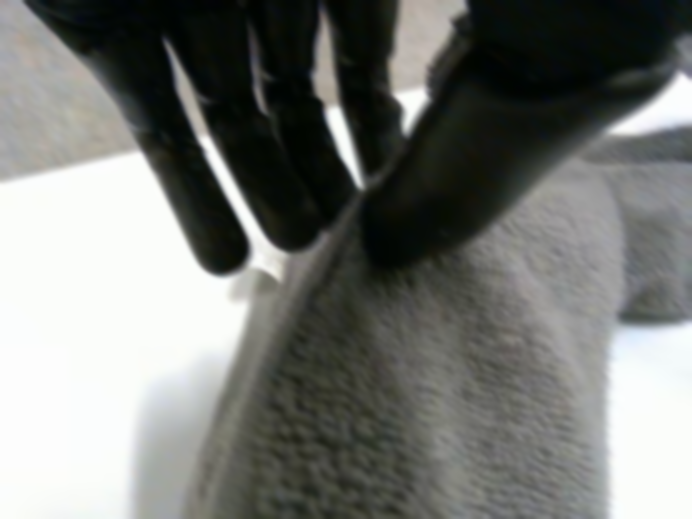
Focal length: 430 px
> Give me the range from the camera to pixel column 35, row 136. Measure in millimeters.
594 mm
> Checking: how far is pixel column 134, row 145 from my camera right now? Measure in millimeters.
652 mm
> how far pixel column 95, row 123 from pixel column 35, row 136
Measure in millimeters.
80 mm
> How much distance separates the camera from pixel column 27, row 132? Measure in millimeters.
588 mm
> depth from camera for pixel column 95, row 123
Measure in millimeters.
618 mm
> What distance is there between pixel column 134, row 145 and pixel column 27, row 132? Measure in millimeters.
135 mm
